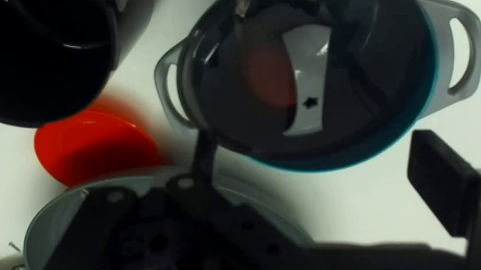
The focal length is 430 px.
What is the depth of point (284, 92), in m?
0.202
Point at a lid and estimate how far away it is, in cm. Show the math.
Position in the image: (307, 66)
Edge pixels: (182, 62), (434, 58)
Size in the image = √((434 − 182)² + (62 − 58)²) = 252 px
True size ≈ 11.4 cm
Distance from the camera = focal length × true size / size in the image = 430 × 11.4 / 252 = 19.5 cm
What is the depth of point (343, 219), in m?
0.356
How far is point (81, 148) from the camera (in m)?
0.326
